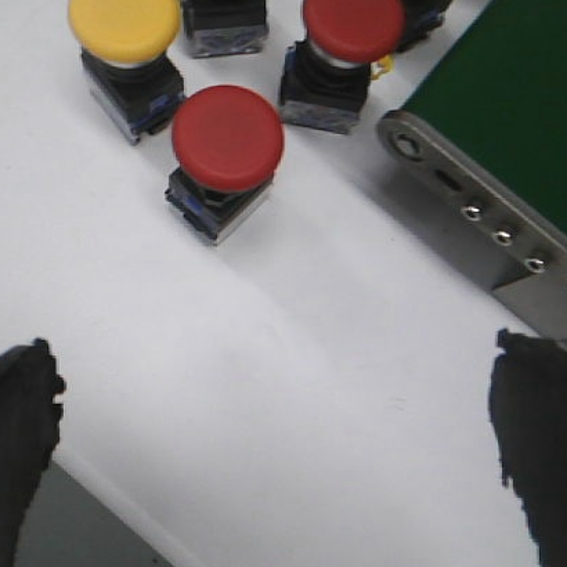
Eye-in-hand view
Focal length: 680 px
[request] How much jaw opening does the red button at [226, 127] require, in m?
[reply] approximately 0.04 m
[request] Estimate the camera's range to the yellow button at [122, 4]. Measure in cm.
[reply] approximately 23 cm
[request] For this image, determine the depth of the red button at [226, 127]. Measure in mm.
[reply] approximately 225 mm
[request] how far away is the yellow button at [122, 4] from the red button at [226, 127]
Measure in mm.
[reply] approximately 57 mm
